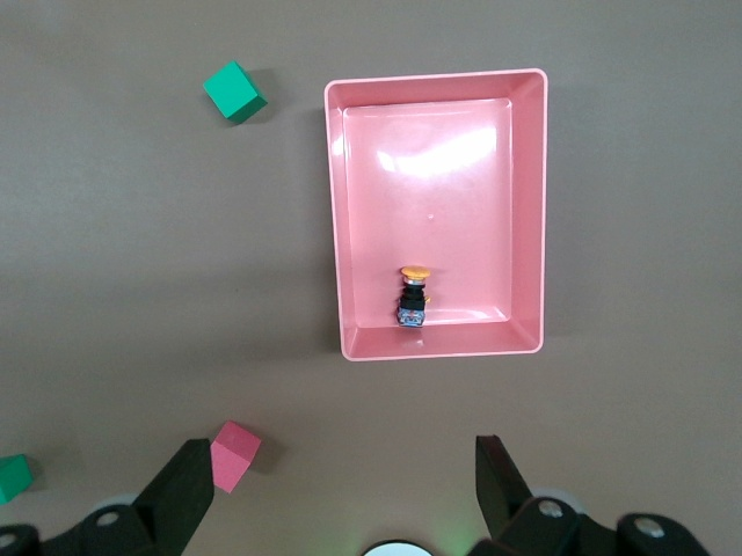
In image coordinates, the gripper lies on the following side of the bin near (441, 350): left.
In the image, the sideways direction toward the button for the gripper is right.
